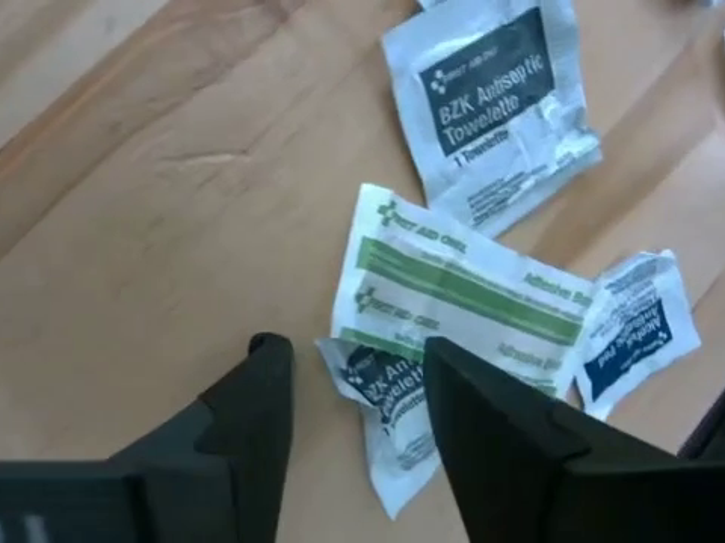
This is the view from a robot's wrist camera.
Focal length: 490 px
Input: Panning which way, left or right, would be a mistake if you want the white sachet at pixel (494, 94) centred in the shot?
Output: left
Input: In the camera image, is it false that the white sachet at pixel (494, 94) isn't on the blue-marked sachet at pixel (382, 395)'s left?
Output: no
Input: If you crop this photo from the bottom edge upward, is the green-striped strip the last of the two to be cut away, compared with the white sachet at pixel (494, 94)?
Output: no
